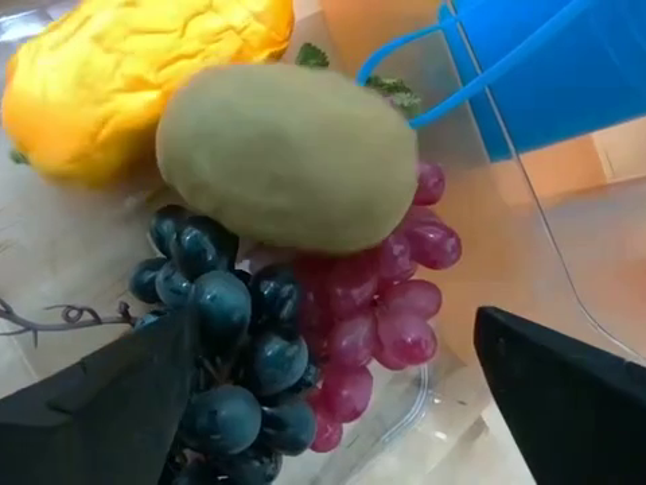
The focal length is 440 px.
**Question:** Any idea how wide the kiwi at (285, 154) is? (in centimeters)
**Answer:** Looks like 4.8 centimeters.

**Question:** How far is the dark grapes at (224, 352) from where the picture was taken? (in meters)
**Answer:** 0.113 meters from the camera.

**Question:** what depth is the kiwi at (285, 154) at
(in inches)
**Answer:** 4.2 inches.

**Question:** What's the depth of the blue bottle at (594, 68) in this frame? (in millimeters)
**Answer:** Somewhere near 124 millimeters.

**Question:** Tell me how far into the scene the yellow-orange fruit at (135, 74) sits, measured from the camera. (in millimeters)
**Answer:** Somewhere near 126 millimeters.

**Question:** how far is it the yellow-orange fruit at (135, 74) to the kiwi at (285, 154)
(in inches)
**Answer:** I get 2.2 inches.

